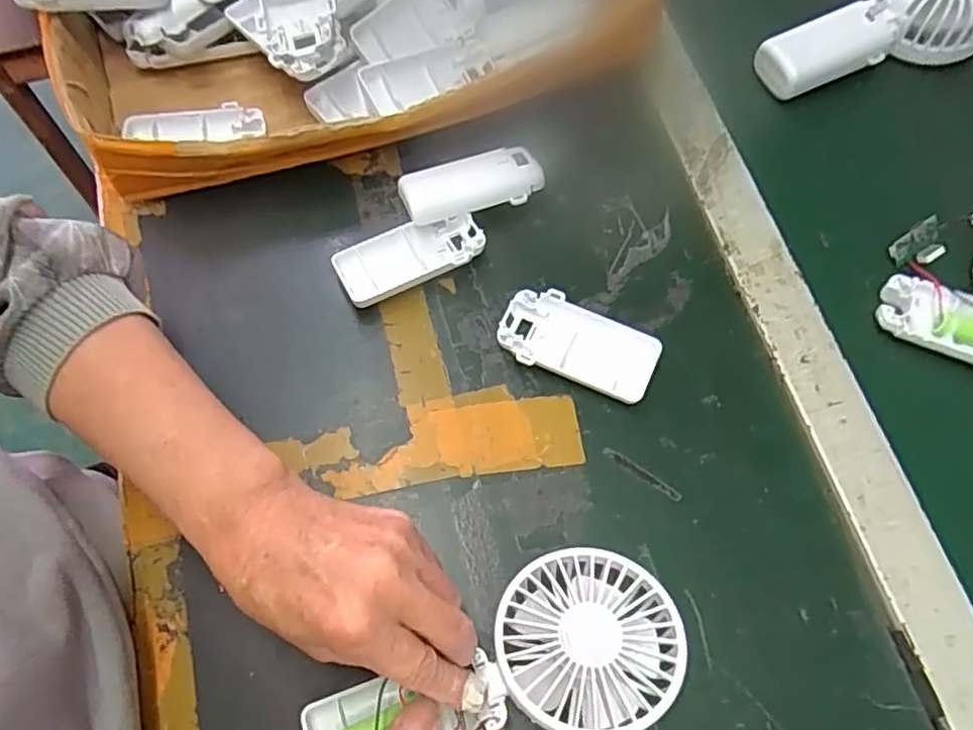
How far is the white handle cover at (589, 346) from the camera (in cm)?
39.4
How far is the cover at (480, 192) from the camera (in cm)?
42.7
